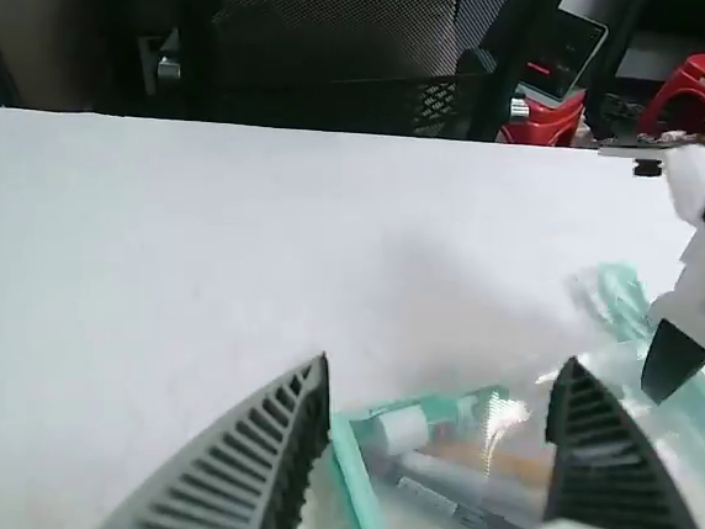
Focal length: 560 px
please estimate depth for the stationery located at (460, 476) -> The stationery located at (460, 476) appears at a camera distance of 0.27 metres.
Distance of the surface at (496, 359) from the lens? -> The surface at (496, 359) sits 0.32 metres from the camera.
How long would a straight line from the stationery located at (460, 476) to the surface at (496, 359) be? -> The direct distance between the stationery located at (460, 476) and the surface at (496, 359) works out to 0.08 metres.
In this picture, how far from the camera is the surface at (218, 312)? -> From the lens, the surface at (218, 312) is about 0.33 metres away.
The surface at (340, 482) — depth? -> The surface at (340, 482) is at a depth of 0.26 metres.
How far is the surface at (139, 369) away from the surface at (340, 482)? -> The straight-line distance between the surface at (139, 369) and the surface at (340, 482) is 0.12 metres.
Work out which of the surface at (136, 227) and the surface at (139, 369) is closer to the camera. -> Weighing the surface at (136, 227) against the surface at (139, 369) for camera distance, the nearer is the surface at (139, 369).
